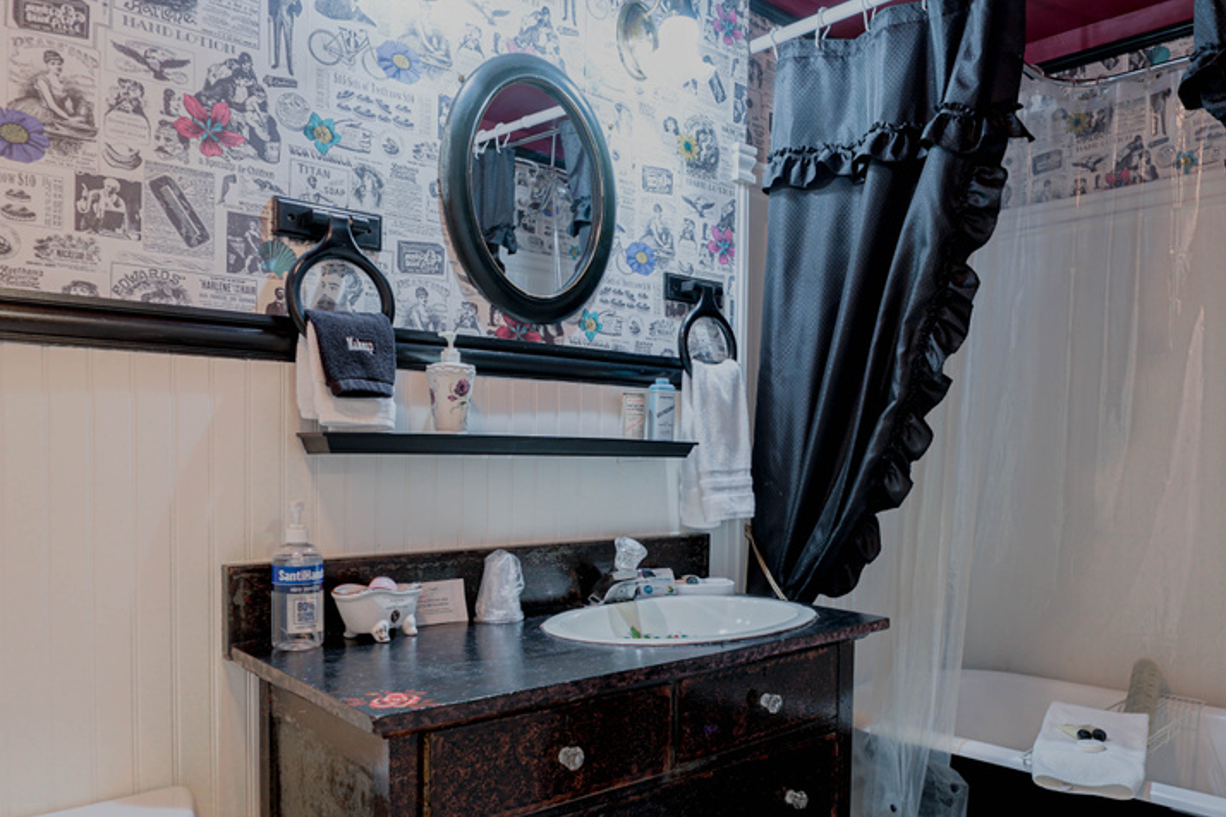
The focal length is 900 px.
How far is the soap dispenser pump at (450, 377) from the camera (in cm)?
168.5
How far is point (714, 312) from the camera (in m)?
2.236
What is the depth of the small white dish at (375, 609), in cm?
155.2
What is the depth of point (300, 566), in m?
1.479
